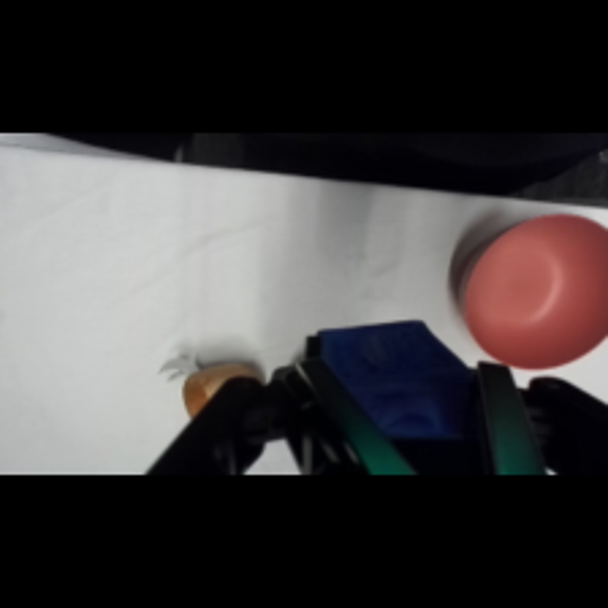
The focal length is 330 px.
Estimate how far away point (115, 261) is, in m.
0.427
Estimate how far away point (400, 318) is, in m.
0.433
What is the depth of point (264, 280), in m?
0.427
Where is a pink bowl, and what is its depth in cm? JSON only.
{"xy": [536, 289], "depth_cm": 41.4}
